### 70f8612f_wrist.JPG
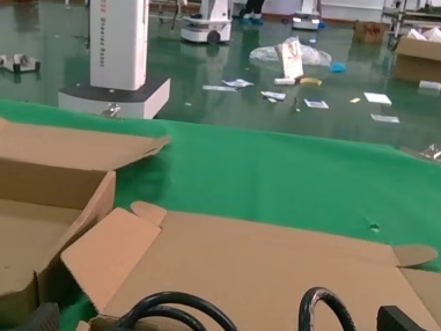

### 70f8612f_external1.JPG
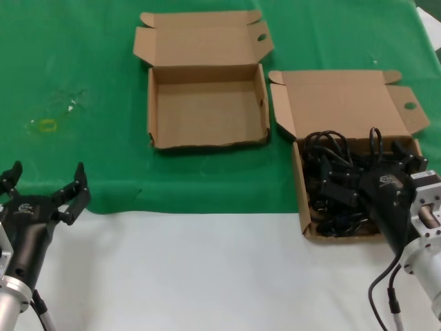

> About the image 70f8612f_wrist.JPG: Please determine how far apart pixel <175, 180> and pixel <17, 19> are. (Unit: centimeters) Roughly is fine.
Approximately 612 cm
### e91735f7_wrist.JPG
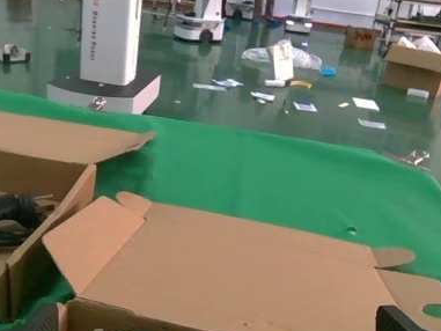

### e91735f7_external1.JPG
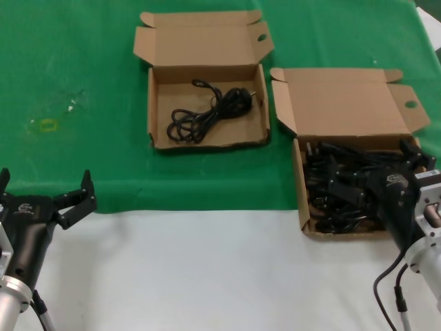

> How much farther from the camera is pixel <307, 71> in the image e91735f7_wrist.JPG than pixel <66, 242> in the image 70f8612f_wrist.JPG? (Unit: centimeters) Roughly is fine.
440 cm
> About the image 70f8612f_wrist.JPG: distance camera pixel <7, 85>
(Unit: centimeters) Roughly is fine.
Approximately 348 cm
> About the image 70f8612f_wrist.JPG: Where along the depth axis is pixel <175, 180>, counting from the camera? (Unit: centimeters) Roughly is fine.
Approximately 59 cm
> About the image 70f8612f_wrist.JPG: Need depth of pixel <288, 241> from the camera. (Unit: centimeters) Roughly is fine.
Approximately 46 cm
